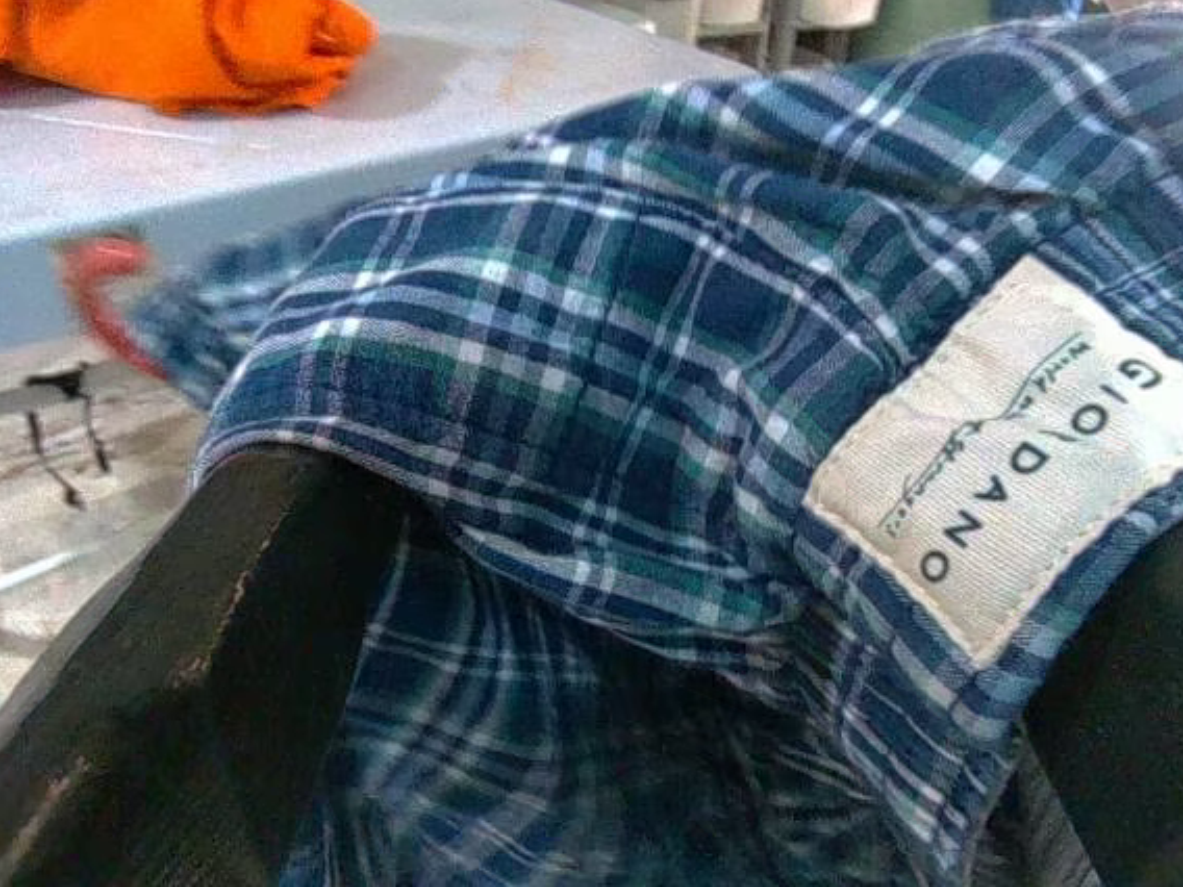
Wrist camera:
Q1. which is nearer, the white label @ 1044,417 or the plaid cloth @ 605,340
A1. white label

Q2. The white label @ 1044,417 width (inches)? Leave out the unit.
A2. 0.8

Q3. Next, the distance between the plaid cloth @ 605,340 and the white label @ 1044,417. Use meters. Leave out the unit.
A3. 0.043

